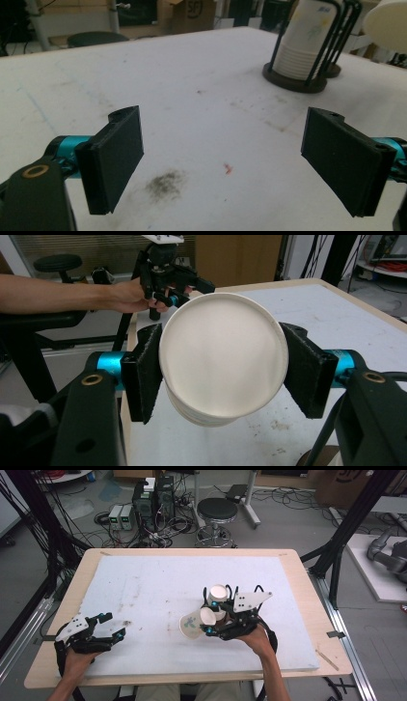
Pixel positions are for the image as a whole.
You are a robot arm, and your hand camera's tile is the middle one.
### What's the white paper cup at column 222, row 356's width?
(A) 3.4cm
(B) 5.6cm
(B)

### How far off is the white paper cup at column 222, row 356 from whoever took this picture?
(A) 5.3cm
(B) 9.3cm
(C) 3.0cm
(B)

